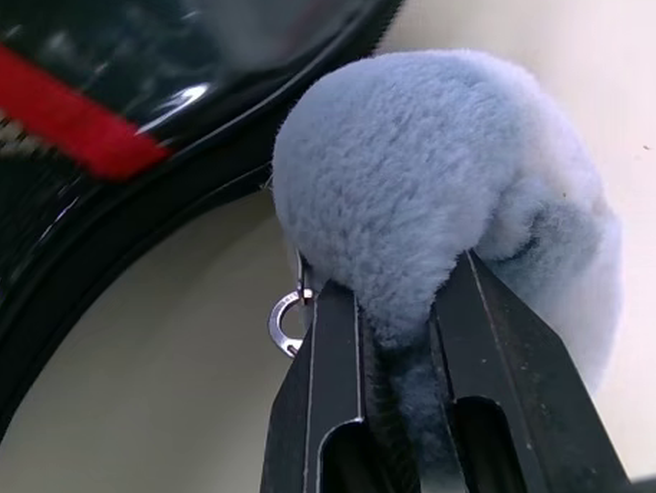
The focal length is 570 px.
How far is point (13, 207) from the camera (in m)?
0.116
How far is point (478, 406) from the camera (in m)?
0.063
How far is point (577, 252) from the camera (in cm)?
9.3
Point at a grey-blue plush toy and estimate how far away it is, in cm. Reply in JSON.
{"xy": [442, 196], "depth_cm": 7.7}
